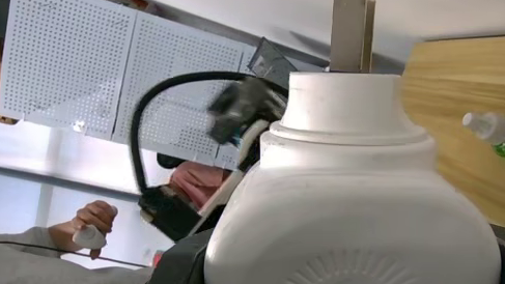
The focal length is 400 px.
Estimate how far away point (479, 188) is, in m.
0.423
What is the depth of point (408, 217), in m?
0.069
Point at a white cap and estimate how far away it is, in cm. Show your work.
Position in the image: (491, 126)
Endpoints: (487, 113), (487, 141)
Size in pixels = 141 - 113 = 28 px
Real size: about 2.5 cm
Depth = focal length * real size / size in pixels = 400 * 2.5 / 28 = 35.7 cm
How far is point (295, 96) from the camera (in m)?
0.078
